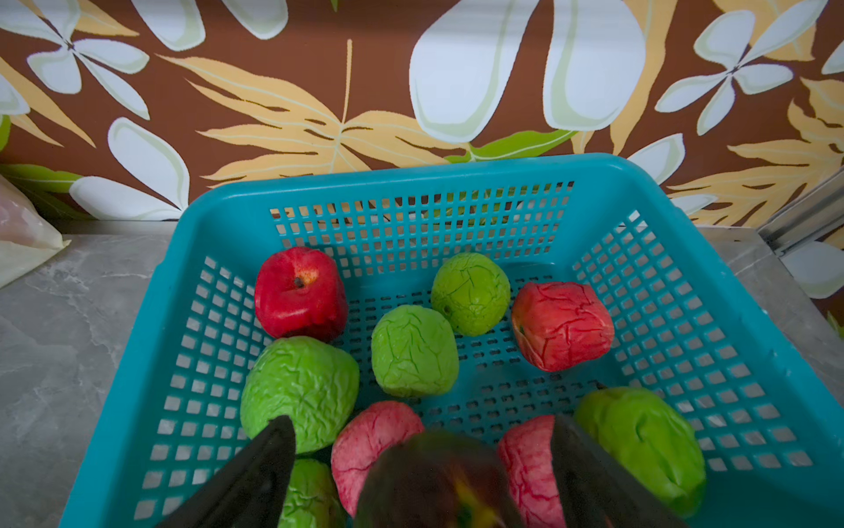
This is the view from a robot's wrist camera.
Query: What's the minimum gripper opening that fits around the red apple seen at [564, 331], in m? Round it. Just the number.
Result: 0.07
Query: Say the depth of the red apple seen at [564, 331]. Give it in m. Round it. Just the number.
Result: 0.21
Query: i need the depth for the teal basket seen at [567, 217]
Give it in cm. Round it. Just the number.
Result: 28
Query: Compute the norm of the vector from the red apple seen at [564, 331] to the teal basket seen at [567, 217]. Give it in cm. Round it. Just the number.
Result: 12
